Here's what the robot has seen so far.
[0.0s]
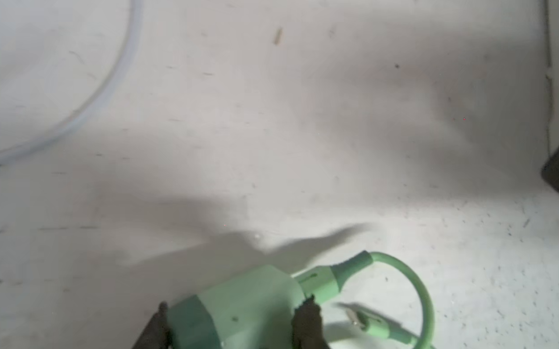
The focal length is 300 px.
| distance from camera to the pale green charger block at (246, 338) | 3.4 inches |
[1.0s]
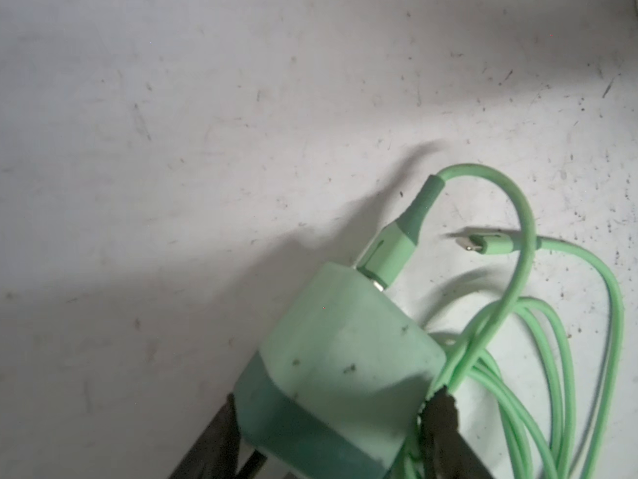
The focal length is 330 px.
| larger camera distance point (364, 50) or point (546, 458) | Point (546, 458) |
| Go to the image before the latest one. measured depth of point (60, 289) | 3.5 inches |
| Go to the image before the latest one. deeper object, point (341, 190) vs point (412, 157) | Point (412, 157) |
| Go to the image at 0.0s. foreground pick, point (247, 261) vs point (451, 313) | Point (247, 261) |
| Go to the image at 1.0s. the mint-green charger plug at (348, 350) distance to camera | 3.1 inches |
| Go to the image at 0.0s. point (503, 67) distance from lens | 8.0 inches |
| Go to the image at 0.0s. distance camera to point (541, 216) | 8.7 inches |
